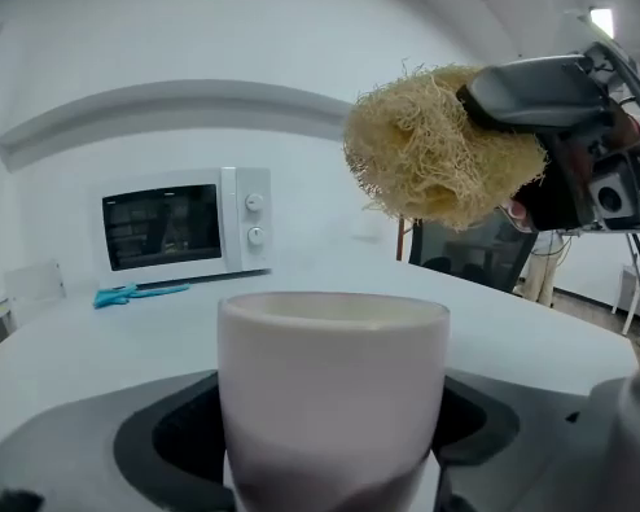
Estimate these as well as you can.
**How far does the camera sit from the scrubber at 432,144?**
roughly 5.6 centimetres

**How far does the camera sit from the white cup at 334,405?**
roughly 5.0 centimetres

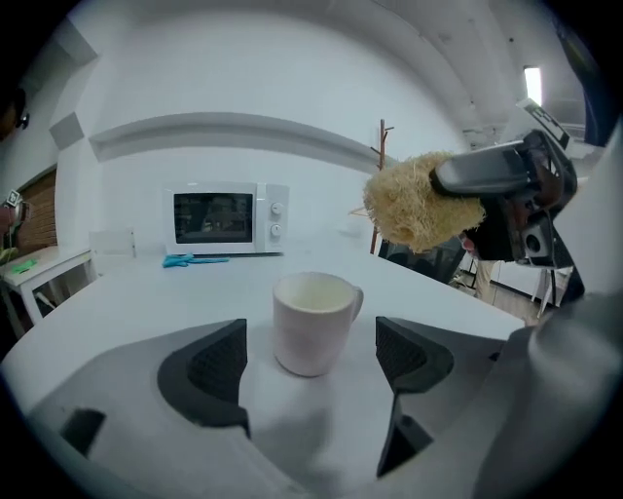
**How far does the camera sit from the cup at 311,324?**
roughly 10.4 centimetres

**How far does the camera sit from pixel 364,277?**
roughly 39.6 centimetres

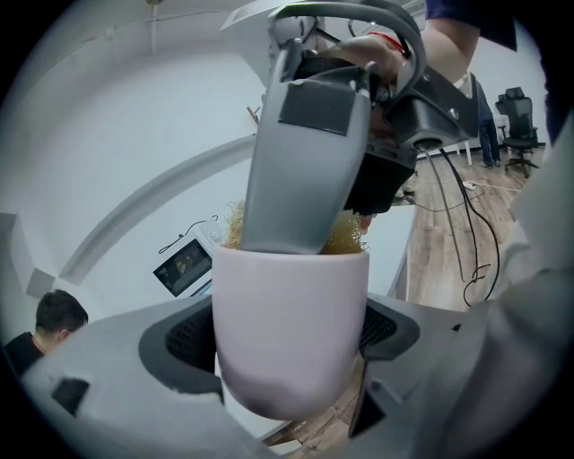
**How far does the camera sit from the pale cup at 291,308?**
roughly 5.3 centimetres

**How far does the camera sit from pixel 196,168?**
roughly 91.9 centimetres

